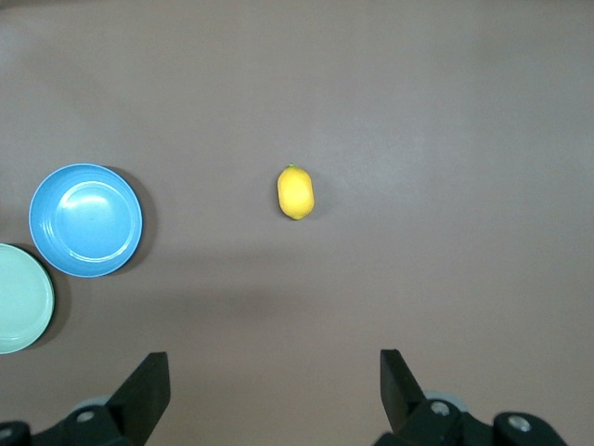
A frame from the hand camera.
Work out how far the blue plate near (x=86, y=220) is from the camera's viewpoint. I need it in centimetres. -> ~63.8 cm
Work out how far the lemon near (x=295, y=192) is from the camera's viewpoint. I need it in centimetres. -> ~57.0 cm
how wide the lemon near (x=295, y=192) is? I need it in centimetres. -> ~5.7 cm
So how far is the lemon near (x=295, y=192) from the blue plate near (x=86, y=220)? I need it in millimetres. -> ~383 mm
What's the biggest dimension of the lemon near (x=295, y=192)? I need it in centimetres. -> ~9.1 cm
